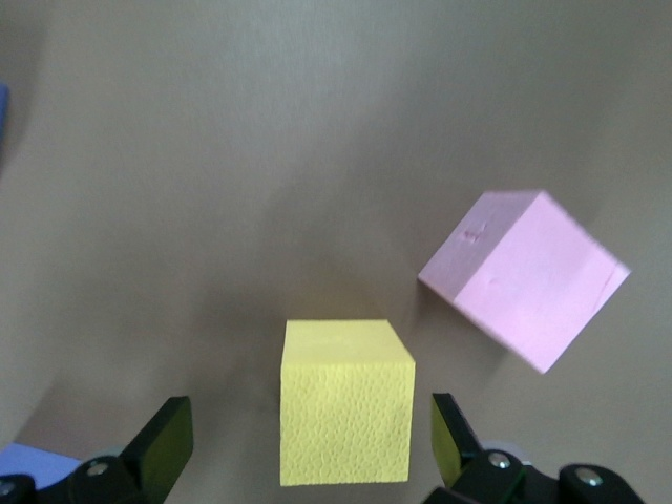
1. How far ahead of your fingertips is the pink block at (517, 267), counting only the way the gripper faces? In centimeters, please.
2.5 centimeters
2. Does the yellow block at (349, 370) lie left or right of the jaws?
right
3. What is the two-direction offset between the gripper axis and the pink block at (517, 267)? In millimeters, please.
92 millimeters right and 51 millimeters up
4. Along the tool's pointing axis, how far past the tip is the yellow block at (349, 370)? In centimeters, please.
1.7 centimeters
